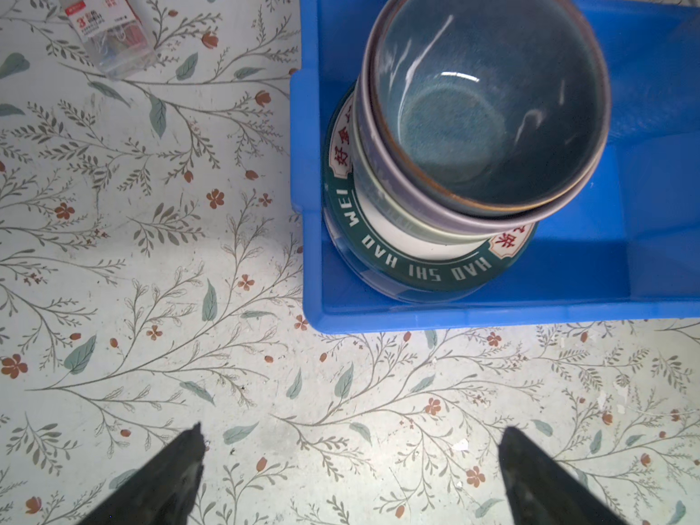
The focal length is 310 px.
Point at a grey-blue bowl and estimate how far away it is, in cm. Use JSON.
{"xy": [488, 74], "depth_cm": 22.3}
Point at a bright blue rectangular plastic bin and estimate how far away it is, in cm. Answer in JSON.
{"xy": [653, 247], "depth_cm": 30.7}
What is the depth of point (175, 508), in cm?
8.3
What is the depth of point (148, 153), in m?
0.282
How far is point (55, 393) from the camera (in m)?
0.253
